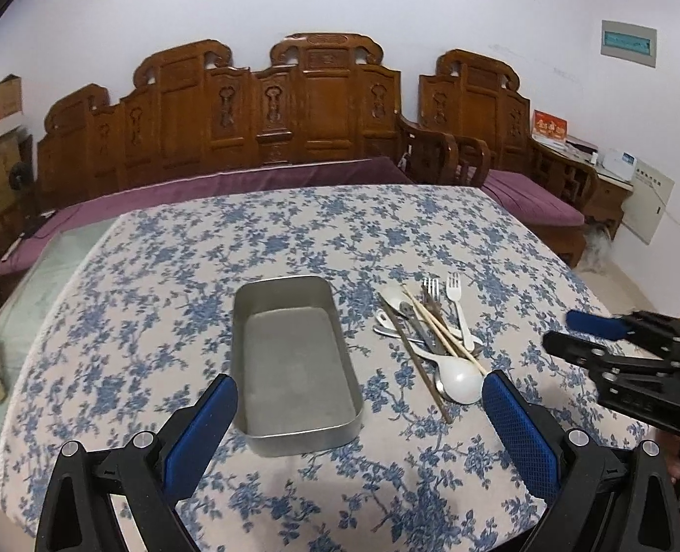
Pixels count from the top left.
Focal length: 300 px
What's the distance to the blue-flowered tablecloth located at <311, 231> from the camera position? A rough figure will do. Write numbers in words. Fifty-nine centimetres.
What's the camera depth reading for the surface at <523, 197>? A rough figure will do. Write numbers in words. One hundred five centimetres.
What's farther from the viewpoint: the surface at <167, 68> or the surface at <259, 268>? The surface at <167, 68>.
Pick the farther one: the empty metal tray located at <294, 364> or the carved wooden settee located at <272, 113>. The carved wooden settee.
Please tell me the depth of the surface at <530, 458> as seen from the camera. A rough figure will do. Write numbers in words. Six centimetres.
